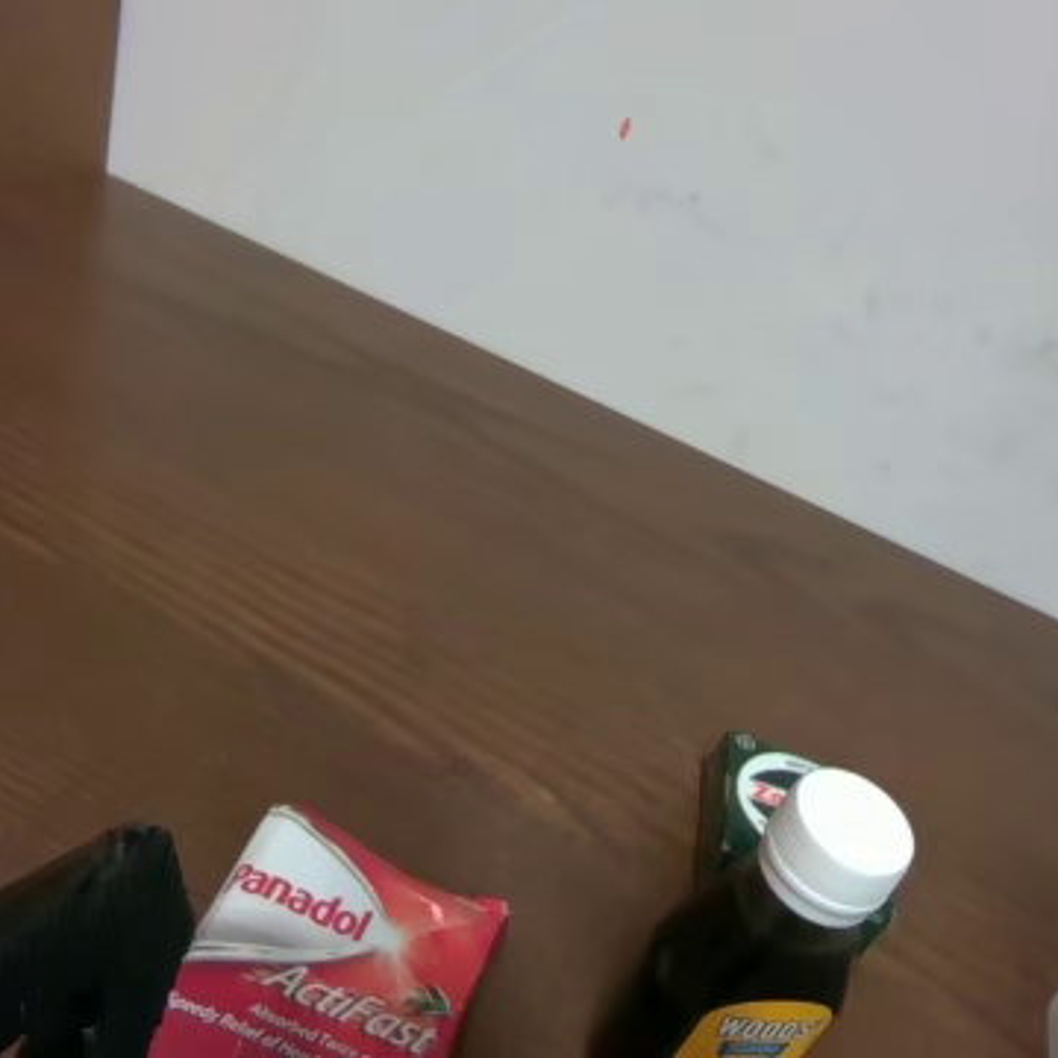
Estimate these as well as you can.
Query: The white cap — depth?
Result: About 204 millimetres
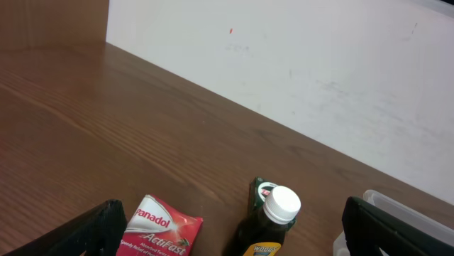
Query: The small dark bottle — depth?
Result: About 216 millimetres
